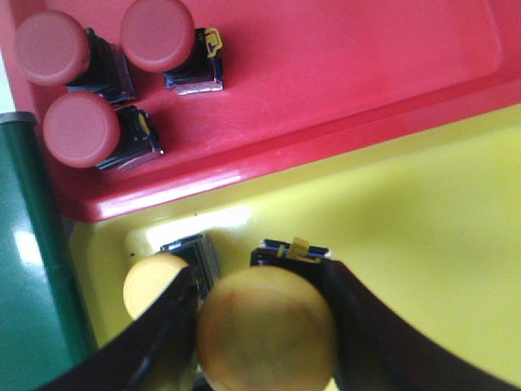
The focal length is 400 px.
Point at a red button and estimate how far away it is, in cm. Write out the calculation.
Position in the image: (158, 30)
Endpoints: (120, 36), (194, 36)
Size in pixels = 194 - 120 = 74 px
True size ~ 3.7 cm
Distance = focal length * true size / size in pixels = 400 * 3.7 / 74 = 20.0 cm
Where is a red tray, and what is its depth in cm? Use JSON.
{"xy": [328, 77], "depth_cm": 26.8}
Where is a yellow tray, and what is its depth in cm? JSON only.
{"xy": [418, 211], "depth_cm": 26.6}
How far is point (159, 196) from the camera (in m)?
0.246
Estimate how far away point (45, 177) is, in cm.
22.4
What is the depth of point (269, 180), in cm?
26.9
